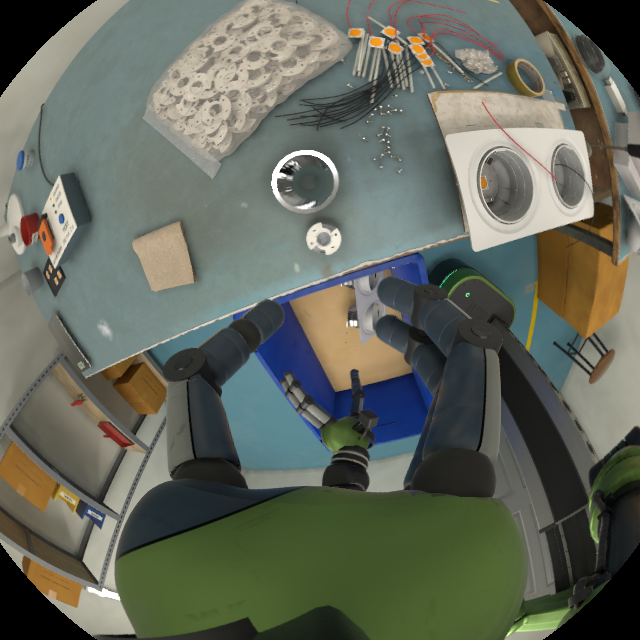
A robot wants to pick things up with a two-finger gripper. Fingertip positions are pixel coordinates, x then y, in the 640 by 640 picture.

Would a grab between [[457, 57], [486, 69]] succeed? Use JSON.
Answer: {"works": true}

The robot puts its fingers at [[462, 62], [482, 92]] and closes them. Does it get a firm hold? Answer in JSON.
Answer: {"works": false, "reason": "slips"}

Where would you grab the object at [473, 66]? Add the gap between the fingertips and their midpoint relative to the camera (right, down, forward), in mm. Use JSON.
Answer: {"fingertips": [[459, 50], [485, 77]], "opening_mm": 53, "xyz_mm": [208, -348, 126]}

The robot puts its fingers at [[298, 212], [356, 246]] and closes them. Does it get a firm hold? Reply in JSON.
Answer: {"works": false, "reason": "blocked"}

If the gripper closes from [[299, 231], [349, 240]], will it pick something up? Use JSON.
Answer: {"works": true}

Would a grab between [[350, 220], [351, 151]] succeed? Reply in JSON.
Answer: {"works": false, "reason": "slips"}

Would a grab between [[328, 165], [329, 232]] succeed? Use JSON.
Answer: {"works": false, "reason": "finger_hits_object"}

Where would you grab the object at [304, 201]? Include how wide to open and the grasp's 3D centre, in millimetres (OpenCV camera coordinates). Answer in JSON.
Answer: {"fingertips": [[298, 216], [316, 148]], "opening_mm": 90, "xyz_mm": [-15, -164, 248]}

